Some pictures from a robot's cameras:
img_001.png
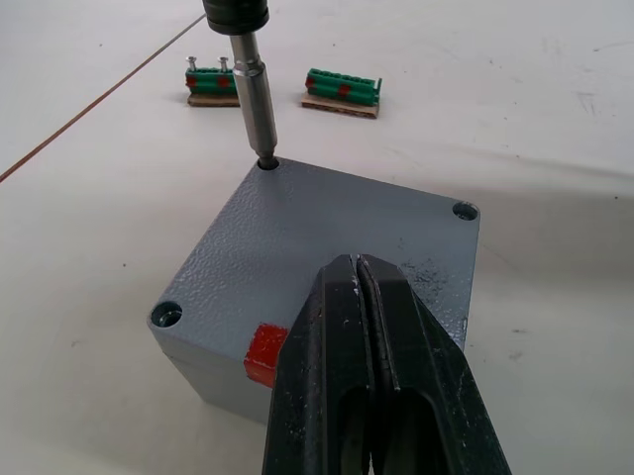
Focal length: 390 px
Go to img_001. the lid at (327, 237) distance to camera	11 centimeters
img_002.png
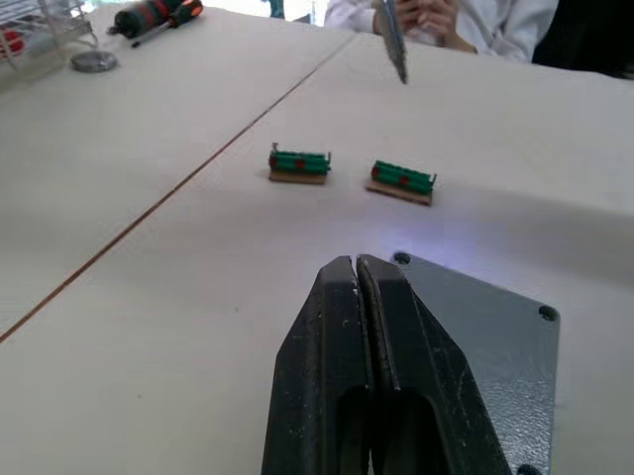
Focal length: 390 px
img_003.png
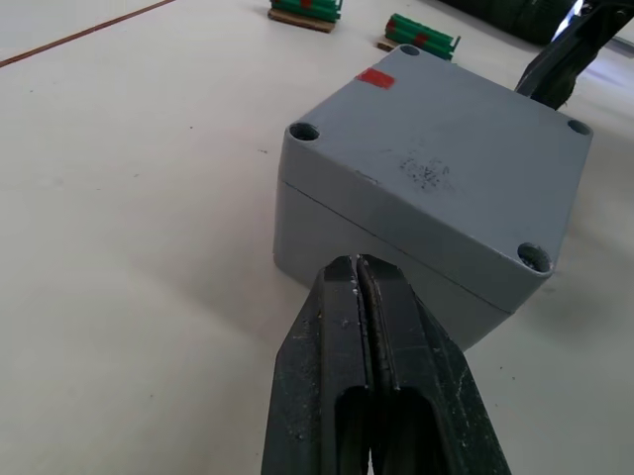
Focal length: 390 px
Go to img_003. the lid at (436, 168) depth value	10 centimeters
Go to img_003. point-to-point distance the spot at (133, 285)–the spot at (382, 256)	8 centimeters
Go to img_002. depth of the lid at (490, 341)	15 centimeters
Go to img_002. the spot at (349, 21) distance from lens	81 centimeters
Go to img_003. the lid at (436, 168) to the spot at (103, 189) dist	12 centimeters
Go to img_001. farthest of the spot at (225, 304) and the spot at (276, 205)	the spot at (276, 205)
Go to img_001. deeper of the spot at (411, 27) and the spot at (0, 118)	the spot at (411, 27)
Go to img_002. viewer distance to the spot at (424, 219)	28 centimeters
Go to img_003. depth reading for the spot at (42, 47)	19 centimeters
